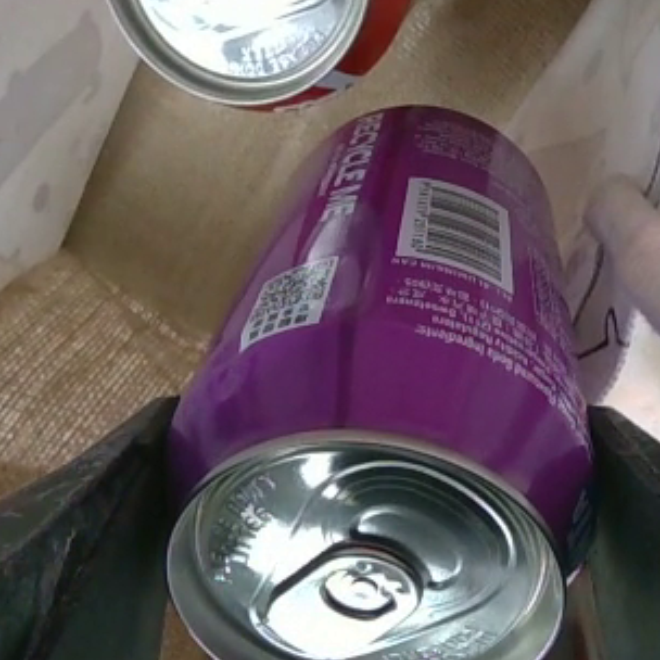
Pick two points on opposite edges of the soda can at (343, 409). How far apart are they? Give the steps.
True span ≈ 5.6 cm
Edges: (180, 406), (586, 415)
Apparent span = √((586 - 180)² + (415 - 406)²) = 406 px
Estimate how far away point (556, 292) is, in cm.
14.6
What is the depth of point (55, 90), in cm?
23.8
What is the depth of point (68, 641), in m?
0.081
